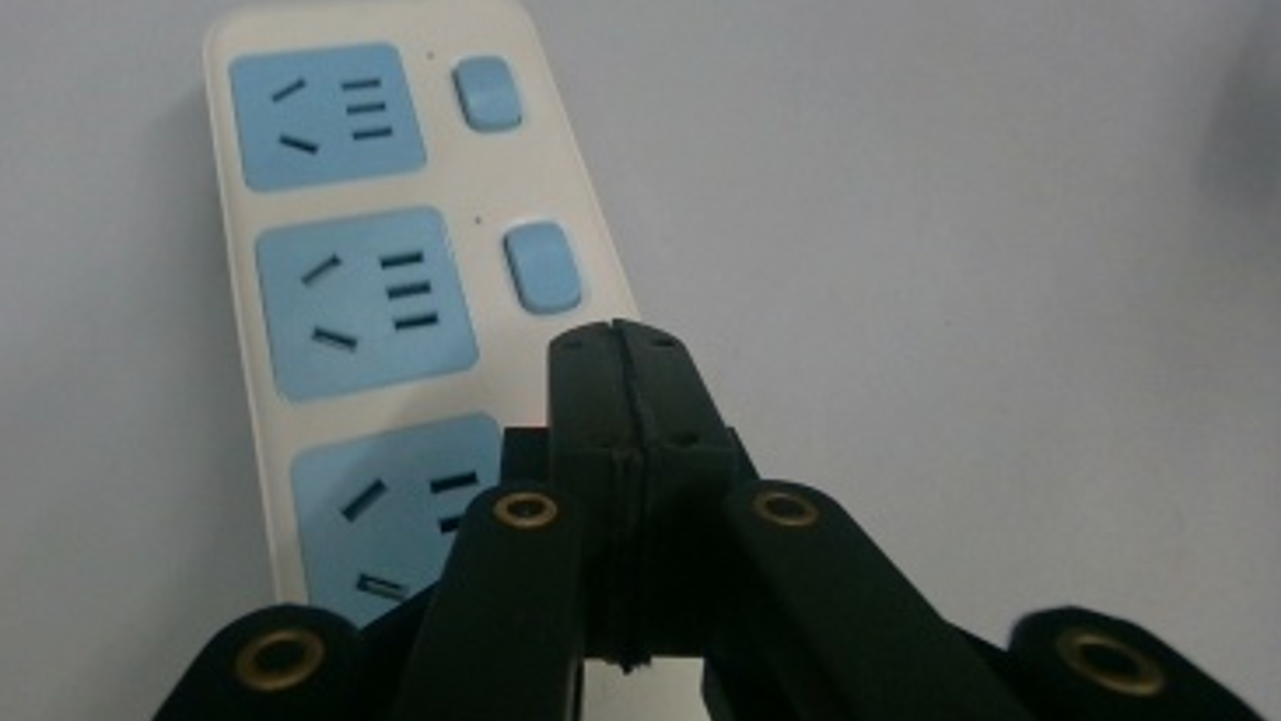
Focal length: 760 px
If the small blue button near (x=540, y=260) had to go to where the power strip near (x=421, y=253) is, what would the move be in the camera's left/right, up/down and forward/back directions?
2.2 cm to the left; 0.1 cm up; 0.3 cm back.
is the small blue button near (x=540, y=260) less than 3 cm across
Yes.
